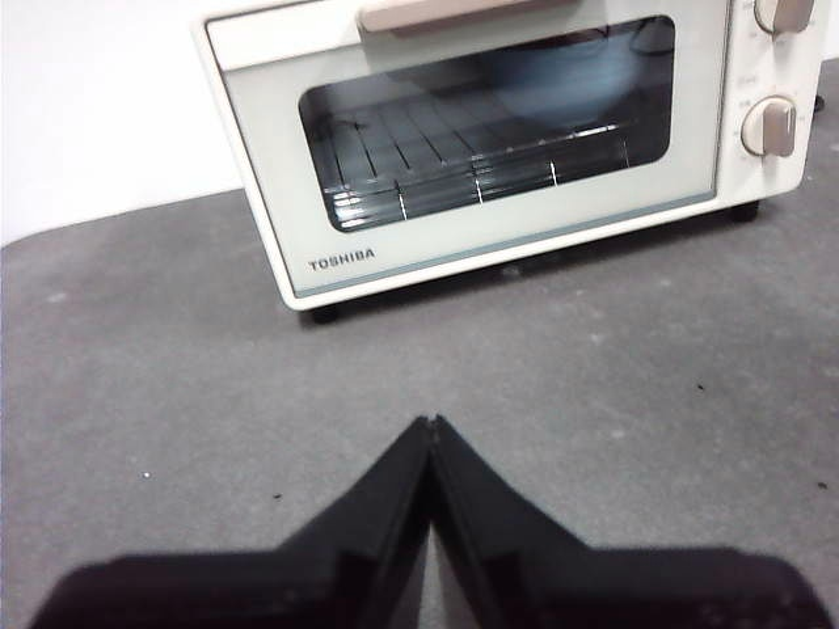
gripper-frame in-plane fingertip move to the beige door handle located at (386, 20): 0.02 meters to the left / 0.10 meters up
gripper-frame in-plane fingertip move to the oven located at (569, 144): 0.09 meters to the right / 0.04 meters up
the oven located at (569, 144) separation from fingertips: 0.29 meters
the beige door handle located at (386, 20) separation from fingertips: 0.24 meters
